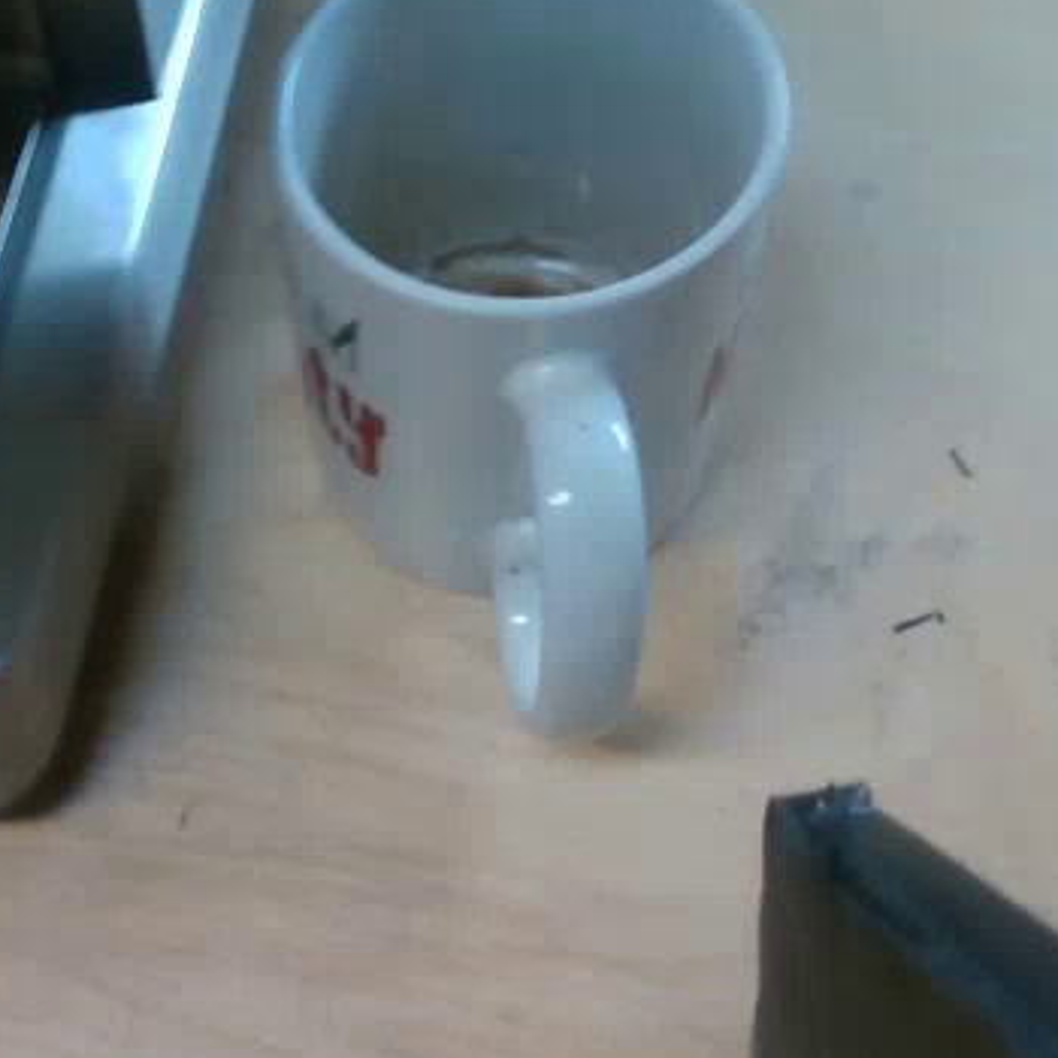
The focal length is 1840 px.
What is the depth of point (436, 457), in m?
0.32
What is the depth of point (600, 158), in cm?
35.3
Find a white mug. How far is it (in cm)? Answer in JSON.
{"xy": [533, 107], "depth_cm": 34.8}
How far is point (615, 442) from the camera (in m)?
0.28
